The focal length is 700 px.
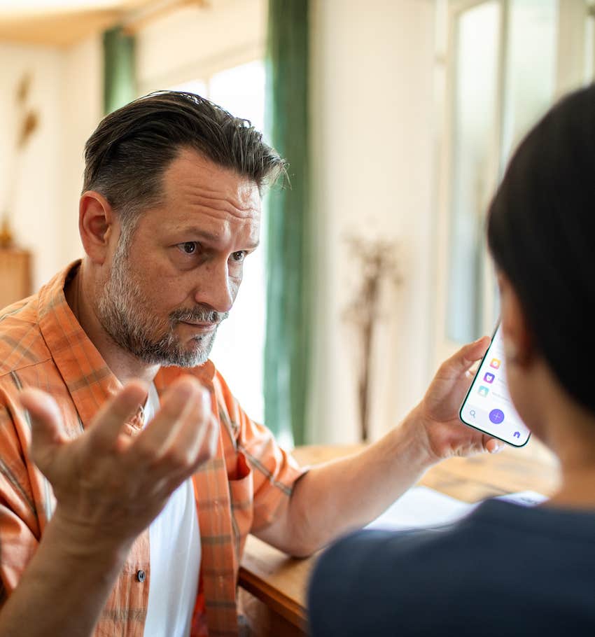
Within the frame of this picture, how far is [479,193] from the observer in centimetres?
294

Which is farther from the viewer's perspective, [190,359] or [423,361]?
[423,361]

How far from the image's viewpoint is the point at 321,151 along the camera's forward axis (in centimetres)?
376

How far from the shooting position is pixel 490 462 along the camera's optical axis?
5.66 feet

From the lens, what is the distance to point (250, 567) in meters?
1.19

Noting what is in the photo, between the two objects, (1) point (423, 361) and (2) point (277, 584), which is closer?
(2) point (277, 584)

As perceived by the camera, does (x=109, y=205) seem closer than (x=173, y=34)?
Yes

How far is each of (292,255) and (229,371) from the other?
1475mm

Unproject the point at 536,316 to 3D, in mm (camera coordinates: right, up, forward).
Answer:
(158, 1, 465)

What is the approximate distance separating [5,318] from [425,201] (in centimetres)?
244

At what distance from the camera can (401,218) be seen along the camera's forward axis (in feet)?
11.1

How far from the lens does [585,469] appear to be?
0.49 meters

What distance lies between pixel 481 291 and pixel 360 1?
161cm

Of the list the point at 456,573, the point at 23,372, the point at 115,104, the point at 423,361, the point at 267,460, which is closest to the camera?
the point at 456,573

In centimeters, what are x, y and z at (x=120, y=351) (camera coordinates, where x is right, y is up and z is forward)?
(-30, -6, 117)

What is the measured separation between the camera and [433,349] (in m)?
3.17

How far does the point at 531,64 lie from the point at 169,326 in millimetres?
2123

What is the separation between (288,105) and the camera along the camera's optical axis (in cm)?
372

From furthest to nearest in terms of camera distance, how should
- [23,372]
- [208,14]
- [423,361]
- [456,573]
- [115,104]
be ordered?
[115,104]
[208,14]
[423,361]
[23,372]
[456,573]

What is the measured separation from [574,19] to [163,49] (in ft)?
11.7

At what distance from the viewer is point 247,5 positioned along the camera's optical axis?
14.0 ft

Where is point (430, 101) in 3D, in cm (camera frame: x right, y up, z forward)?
(60, 98, 317)

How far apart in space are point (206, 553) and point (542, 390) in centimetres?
85
